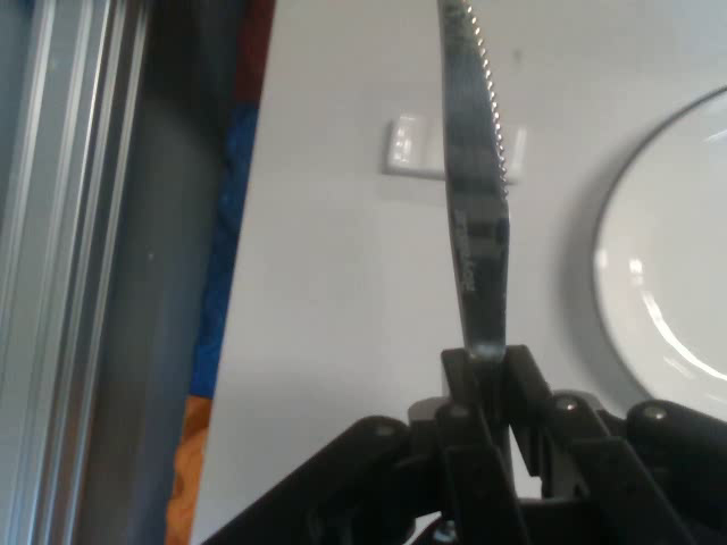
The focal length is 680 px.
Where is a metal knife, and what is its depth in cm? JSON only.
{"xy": [473, 141], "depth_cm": 15.2}
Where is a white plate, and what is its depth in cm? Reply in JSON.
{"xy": [660, 260], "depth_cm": 35.0}
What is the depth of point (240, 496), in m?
0.417
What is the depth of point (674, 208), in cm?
34.8
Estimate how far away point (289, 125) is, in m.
0.407
